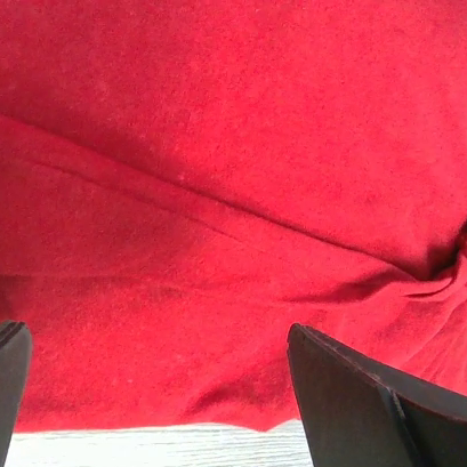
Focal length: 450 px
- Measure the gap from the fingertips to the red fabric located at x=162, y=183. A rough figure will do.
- 2 in.
